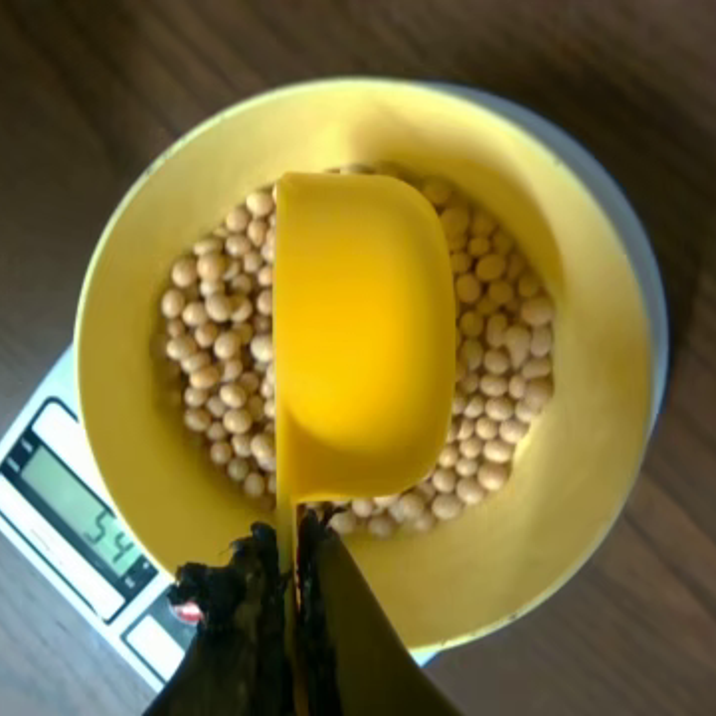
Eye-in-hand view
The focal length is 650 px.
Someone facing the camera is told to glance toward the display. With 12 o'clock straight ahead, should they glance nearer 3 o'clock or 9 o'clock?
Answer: 3 o'clock
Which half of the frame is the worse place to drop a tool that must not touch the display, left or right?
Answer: left
